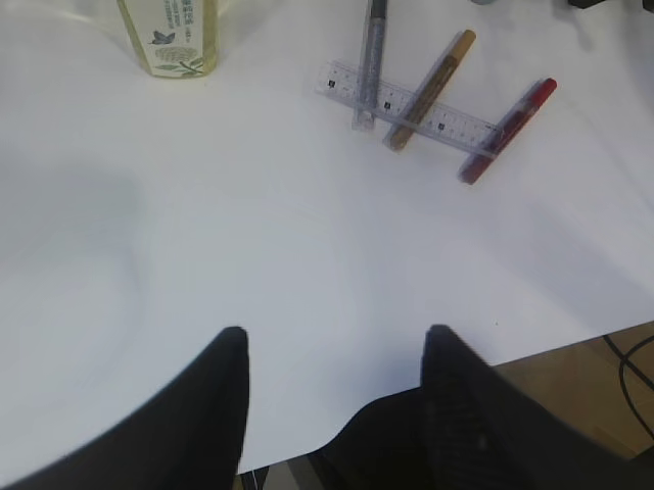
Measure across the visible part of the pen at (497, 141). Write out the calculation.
Physical size ≈ 12.7 cm
Edge pixels: (463, 180), (552, 79)
Size in the image = sqrt((552 - 463)^2 + (180 - 79)^2) = 135 px
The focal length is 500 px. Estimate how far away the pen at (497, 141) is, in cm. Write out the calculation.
Distance from the camera = focal length * physical size / size in the image = 500 * 12.7 / 135 = 47.0 cm
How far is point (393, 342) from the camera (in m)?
0.41
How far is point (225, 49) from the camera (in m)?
0.41
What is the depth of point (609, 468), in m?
0.07
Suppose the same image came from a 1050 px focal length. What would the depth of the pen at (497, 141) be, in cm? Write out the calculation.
Distance from the camera = focal length * physical size / size in the image = 1050 * 12.7 / 135 = 98.8 cm
